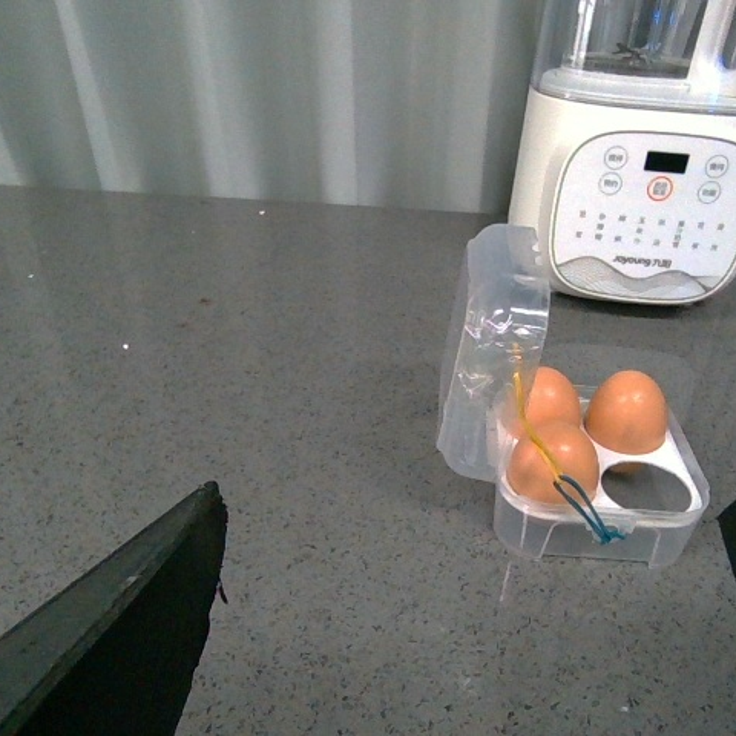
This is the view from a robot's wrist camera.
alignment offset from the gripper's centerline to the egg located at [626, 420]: 9.6 cm to the right / 10.5 cm down
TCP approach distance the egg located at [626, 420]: 18.0 cm
